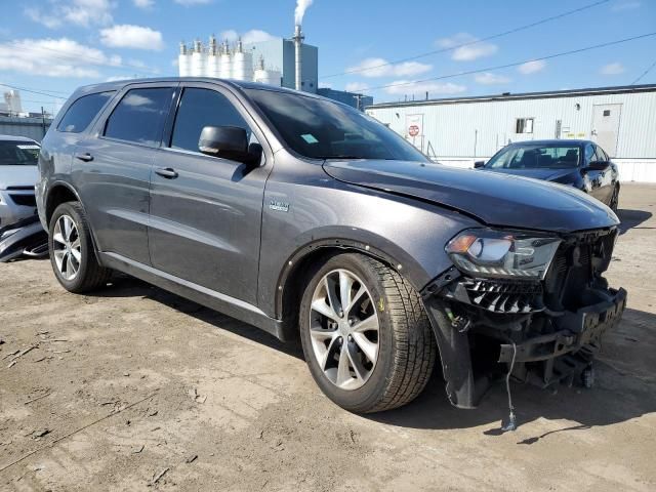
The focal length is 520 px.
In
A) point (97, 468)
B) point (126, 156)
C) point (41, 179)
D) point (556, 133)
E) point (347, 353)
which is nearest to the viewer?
point (97, 468)

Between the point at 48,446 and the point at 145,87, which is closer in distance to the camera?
the point at 48,446

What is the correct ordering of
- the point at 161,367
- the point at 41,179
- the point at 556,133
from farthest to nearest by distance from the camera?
1. the point at 556,133
2. the point at 41,179
3. the point at 161,367

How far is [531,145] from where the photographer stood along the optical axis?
9156mm

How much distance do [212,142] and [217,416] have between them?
150cm

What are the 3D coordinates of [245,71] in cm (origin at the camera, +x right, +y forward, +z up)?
(-672, 4225, 1422)

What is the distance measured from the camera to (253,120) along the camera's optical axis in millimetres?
3219

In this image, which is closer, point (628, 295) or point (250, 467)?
point (250, 467)

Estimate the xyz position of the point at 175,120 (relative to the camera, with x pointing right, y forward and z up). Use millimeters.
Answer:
(-1105, 3770, 912)

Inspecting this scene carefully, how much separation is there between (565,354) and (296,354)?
170cm

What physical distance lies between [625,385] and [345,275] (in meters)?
1.94

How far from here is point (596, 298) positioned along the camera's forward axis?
9.07 ft

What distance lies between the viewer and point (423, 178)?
8.83 feet

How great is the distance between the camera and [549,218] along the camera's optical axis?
240 cm

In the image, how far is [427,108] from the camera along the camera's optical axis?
34.2 metres

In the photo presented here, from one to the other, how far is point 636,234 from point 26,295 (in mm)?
9210

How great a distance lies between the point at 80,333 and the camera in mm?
3865

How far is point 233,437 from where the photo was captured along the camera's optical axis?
2525mm

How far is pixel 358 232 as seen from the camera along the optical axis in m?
2.54

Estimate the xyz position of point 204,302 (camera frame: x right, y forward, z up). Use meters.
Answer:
(-0.83, 3.47, -0.38)

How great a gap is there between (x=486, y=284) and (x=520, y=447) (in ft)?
2.88

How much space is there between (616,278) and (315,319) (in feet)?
14.4

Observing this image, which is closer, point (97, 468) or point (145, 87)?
point (97, 468)
